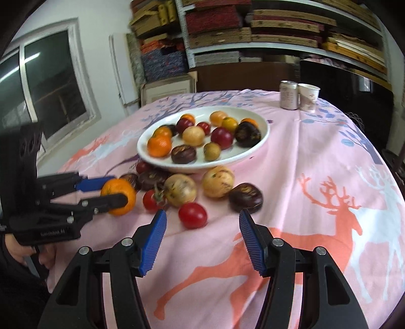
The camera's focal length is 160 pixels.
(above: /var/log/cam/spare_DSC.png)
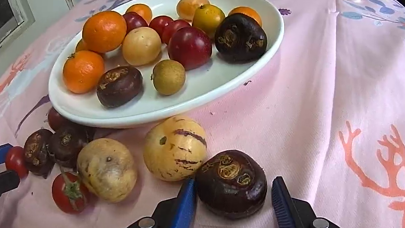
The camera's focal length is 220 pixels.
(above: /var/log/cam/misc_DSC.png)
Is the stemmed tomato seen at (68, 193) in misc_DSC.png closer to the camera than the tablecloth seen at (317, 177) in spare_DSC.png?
yes
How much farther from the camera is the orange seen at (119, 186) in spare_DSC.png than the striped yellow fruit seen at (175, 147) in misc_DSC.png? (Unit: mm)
49 mm
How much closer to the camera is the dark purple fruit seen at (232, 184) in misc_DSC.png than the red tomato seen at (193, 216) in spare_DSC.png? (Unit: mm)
45 mm
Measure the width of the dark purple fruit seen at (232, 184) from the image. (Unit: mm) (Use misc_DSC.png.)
roughly 37 mm
